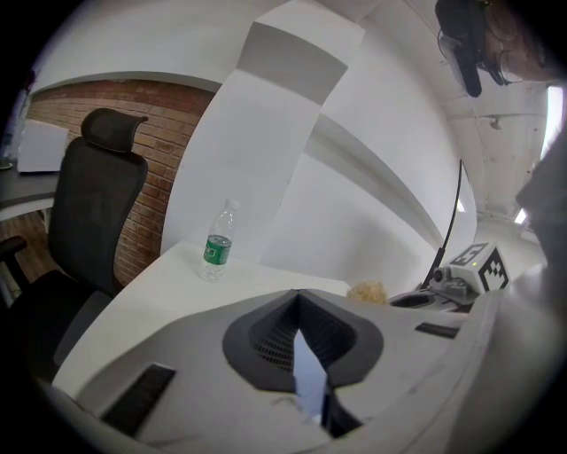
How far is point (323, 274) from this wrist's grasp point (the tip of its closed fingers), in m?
0.844

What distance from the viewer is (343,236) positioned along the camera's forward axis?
2.763ft

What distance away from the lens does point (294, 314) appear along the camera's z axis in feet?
0.320

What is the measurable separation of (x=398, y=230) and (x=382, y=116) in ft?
3.106

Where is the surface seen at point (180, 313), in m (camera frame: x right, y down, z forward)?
(-0.217, 0.177, 0.190)

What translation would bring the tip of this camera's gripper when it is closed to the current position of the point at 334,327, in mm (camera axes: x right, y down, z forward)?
(19, 8, -45)

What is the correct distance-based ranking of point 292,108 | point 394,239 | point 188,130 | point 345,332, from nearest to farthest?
point 345,332
point 292,108
point 188,130
point 394,239

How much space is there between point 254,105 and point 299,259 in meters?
0.788

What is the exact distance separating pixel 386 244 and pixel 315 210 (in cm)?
79.1

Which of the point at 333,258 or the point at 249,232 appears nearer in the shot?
the point at 249,232

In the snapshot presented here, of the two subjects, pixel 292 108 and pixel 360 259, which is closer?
pixel 292 108

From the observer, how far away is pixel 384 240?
99.2cm

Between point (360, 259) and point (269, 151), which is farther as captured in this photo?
point (360, 259)

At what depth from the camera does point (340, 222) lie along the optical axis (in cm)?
81.2

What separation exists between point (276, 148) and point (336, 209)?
0.506 meters

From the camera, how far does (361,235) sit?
89.2cm

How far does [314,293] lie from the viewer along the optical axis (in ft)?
0.330

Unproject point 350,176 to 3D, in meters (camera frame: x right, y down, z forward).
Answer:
(0.378, -0.301, 0.761)

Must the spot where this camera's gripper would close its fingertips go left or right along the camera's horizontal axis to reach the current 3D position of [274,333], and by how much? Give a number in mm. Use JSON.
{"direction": "left", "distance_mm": 18}

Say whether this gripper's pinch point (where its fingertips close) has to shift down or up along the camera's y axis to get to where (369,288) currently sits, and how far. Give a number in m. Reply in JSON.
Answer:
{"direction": "down", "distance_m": 0.021}

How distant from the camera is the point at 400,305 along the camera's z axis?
5.79 inches

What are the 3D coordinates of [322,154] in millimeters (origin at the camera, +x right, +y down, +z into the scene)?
(186, -390, 684)

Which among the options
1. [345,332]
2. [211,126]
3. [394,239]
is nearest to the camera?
[345,332]

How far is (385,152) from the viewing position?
0.632m

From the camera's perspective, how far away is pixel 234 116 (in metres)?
0.380

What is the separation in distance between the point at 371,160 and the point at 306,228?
0.575 metres

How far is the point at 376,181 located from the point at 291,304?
1.028 metres
